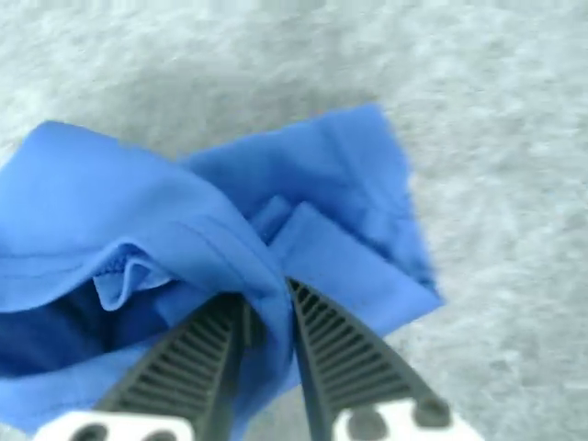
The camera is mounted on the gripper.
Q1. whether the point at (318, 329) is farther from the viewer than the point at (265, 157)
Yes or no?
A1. no

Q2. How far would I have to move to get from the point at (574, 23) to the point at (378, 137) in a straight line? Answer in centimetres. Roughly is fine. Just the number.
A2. 15

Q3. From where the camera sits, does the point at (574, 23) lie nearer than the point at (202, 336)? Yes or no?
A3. no

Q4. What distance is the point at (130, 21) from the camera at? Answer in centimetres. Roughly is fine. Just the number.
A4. 22

